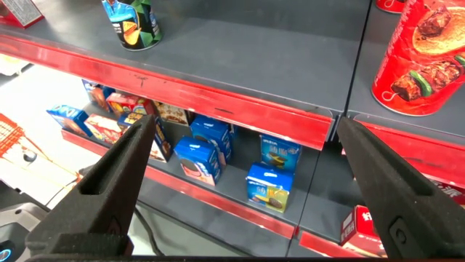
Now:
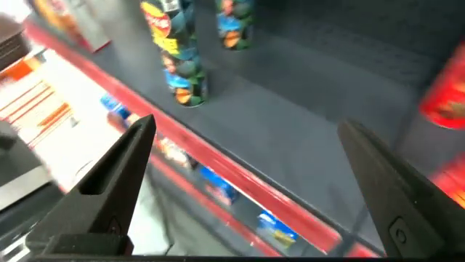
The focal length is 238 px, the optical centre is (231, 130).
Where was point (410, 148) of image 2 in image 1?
[380, 34]
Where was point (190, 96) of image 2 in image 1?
[139, 31]
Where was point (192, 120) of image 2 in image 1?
[147, 60]
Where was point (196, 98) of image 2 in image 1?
[147, 35]
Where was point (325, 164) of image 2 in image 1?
[300, 63]
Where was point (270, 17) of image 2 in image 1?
out of view
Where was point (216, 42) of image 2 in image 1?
out of view
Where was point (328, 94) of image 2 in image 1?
[287, 12]
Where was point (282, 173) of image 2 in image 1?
[256, 80]
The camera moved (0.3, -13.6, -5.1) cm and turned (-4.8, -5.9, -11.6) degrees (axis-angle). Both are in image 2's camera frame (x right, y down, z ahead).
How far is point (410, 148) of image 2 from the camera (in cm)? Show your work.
Match in image 1: (380, 34)
Lens distortion: small
Without the rotation = (380, 34) rotated by (4.8, 5.9, 11.6) degrees = (444, 40)
Shift in y = 40 − 148 = -108 px
Pixels from centre = 40 − 130 = -90 px
Depth = (focal length × move down − pixels from centre × move ahead) / shift = (238 × (-13.6) − (-90) × (-5.1)) / (-108) = (-3236.8 − 459) / (-108) = -3695.8 / (-108) = 34.2 cm
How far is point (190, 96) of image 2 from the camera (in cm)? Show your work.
Match in image 1: (139, 31)
Lens distortion: small
Without the rotation = (139, 31) rotated by (4.8, 5.9, 11.6) degrees = (187, -4)
Shift in y = -4 − 96 = -100 px
Pixels from centre = -4 − 130 = -134 px
Depth = (focal length × move down − pixels from centre × move ahead) / shift = (238 × (-13.6) − (-134) × (-5.1)) / (-100) = (-3236.8 − 683.4) / (-100) = -3920.2 / (-100) = 39.2 cm
